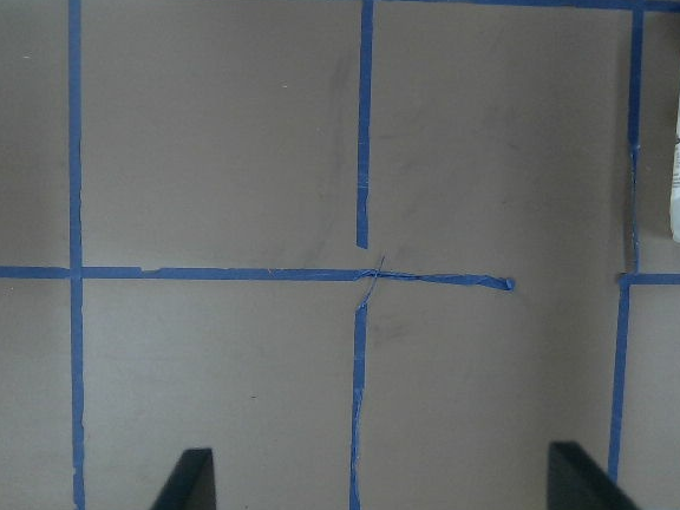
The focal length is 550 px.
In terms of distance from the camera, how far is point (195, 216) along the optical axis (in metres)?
0.471

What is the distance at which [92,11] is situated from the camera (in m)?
0.452

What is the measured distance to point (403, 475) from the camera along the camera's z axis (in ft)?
1.645

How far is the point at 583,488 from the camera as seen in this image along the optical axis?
0.123 metres

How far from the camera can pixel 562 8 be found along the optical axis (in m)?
0.476

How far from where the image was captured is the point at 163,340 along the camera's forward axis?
478mm

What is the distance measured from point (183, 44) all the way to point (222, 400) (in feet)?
1.011

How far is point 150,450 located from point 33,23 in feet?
1.237

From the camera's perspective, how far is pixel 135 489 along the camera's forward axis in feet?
1.599

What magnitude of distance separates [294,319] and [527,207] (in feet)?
0.750

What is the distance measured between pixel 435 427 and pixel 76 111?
41.7 centimetres

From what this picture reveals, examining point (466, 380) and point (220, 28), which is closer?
point (220, 28)

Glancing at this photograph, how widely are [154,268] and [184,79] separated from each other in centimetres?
16.2

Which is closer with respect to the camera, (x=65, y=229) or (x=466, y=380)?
(x=65, y=229)

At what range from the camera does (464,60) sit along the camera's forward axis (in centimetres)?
47.4

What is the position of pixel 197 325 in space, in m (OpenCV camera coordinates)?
(-0.125, 0.062, 0.479)

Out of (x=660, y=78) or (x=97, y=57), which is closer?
(x=97, y=57)

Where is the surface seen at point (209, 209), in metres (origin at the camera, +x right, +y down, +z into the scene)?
(-0.112, -0.039, 0.471)

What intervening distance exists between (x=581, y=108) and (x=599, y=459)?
32.4cm

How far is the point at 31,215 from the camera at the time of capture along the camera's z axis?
0.462 meters

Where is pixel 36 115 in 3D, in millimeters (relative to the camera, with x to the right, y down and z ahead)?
(-254, -117, 456)
